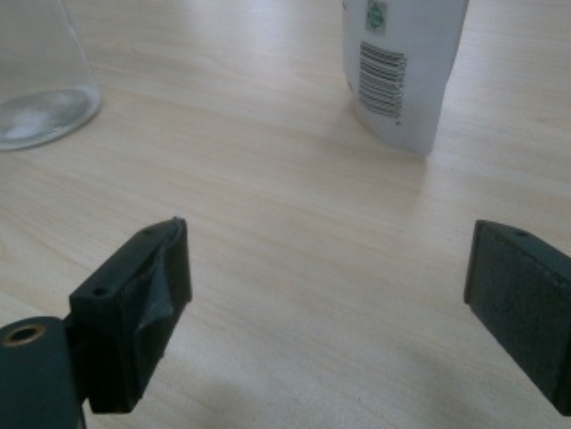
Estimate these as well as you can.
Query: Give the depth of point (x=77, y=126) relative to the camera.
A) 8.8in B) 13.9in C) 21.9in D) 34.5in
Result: A) 8.8in
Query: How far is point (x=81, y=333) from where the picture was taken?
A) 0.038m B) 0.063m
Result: B) 0.063m
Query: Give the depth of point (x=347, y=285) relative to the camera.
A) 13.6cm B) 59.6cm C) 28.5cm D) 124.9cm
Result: A) 13.6cm
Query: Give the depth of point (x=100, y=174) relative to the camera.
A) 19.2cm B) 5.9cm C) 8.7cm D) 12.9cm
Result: A) 19.2cm
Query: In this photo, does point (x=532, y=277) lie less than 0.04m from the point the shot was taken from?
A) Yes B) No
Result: B) No
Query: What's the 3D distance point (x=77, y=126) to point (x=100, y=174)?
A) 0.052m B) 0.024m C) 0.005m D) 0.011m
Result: A) 0.052m
